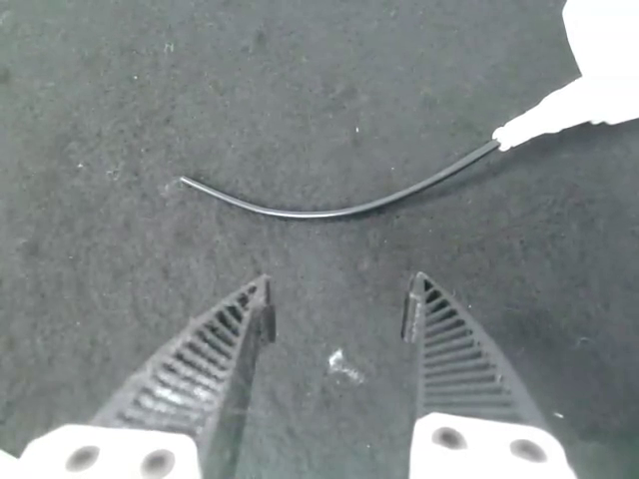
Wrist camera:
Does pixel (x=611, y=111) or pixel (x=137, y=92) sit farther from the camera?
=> pixel (x=137, y=92)
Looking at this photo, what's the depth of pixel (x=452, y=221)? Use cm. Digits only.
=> 16.3
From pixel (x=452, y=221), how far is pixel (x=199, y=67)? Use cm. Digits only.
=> 12.8
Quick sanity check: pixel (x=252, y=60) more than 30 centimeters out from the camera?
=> No.
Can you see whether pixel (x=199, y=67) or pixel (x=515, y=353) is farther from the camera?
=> pixel (x=199, y=67)
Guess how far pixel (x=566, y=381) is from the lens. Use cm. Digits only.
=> 14.5
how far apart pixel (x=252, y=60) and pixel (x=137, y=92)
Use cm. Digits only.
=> 5.6
